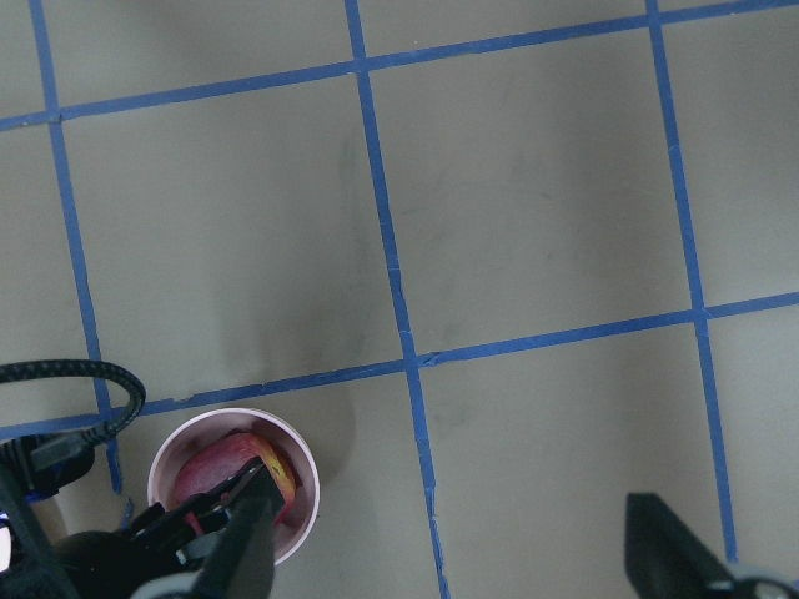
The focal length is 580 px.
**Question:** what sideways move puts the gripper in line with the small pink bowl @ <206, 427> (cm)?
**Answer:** 15.6 cm left

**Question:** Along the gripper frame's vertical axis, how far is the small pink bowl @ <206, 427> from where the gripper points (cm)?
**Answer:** 6.1 cm down

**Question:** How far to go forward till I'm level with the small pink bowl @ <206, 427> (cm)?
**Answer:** 25.5 cm

